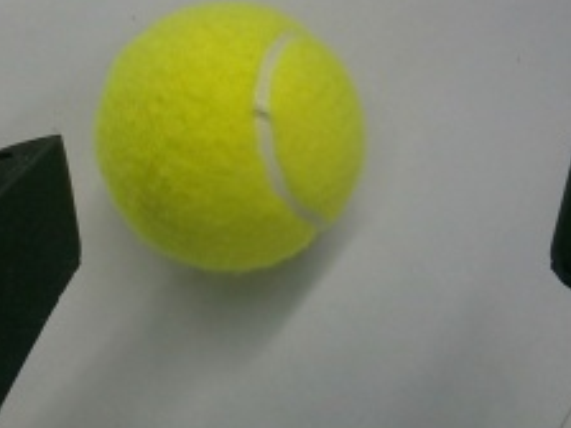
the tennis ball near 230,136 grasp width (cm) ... 6.0
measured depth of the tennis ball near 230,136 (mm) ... 110
